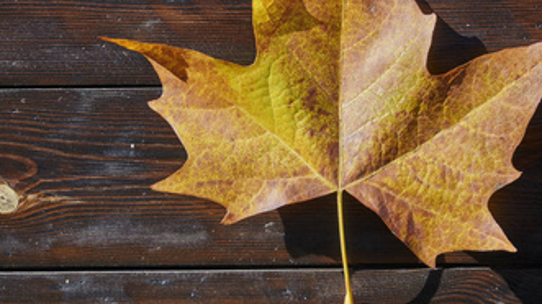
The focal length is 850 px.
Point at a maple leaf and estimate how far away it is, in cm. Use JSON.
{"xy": [352, 98], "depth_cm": 31.7}
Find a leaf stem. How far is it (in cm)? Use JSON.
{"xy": [344, 259], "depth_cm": 32.7}
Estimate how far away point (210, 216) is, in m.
0.355
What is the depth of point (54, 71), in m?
0.353
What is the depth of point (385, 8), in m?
0.311
